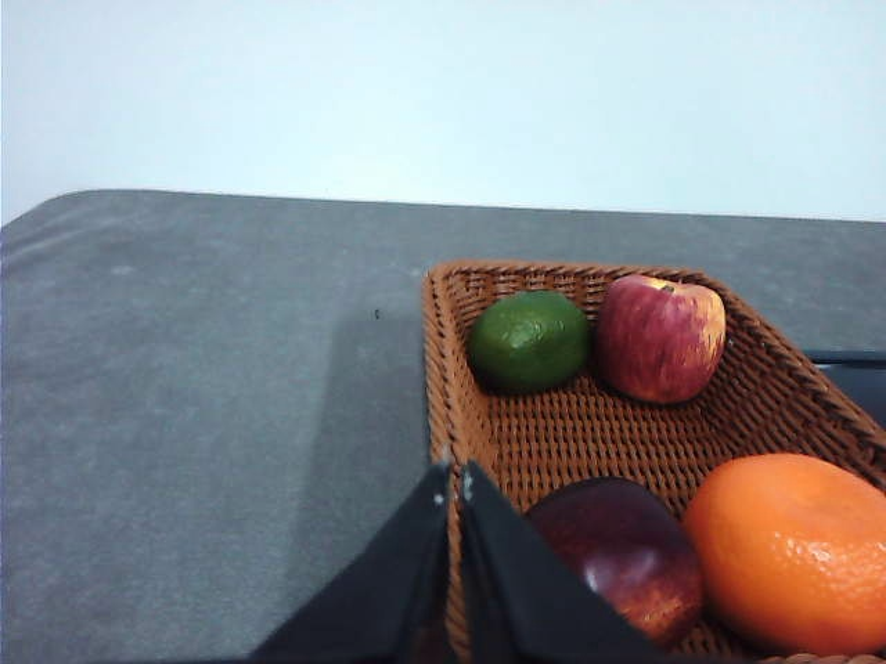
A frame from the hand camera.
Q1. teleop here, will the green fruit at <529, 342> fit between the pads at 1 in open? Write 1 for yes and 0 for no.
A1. 0

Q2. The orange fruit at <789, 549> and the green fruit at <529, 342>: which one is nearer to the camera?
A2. The orange fruit is closer to the camera.

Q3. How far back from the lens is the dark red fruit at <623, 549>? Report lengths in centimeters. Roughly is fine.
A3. The depth is 20 cm.

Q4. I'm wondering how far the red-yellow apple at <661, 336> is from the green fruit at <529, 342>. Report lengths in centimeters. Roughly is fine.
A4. Best guess: 7 cm.

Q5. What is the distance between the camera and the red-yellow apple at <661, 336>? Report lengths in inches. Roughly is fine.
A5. The red-yellow apple at <661, 336> sits about 13 in away.

